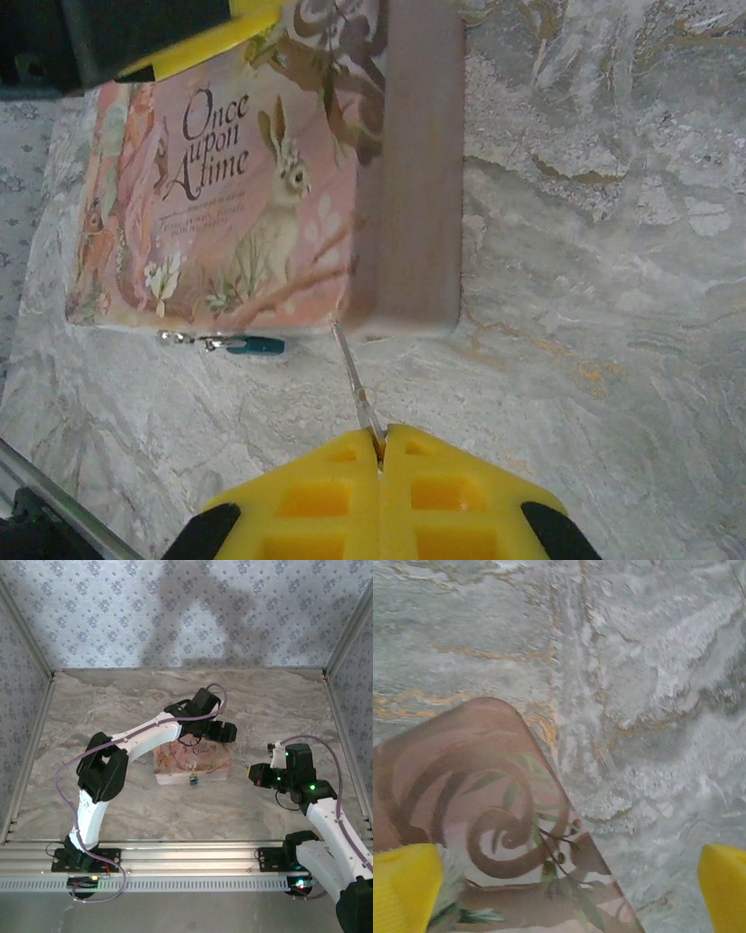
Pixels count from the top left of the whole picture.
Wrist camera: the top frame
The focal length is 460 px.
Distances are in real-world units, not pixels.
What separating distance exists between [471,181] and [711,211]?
99 mm

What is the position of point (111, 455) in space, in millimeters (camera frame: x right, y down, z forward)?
(-238, 158, 407)

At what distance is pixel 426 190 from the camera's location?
192 mm

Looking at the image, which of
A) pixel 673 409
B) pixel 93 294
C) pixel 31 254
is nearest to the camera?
pixel 673 409

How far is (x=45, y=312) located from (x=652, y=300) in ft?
2.144

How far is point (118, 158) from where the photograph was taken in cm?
27.8

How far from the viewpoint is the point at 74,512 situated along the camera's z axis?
44.2 cm

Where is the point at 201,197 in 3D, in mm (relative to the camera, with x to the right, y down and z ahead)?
(-80, -38, 208)

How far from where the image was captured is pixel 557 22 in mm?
208

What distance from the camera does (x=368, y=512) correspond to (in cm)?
6.2

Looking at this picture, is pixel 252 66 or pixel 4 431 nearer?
pixel 252 66

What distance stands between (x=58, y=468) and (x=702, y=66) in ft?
2.011

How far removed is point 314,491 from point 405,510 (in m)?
0.017

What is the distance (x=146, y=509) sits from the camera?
359mm

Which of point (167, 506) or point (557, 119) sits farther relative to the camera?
point (167, 506)

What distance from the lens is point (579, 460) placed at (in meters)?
0.176

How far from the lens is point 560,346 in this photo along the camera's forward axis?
0.613ft
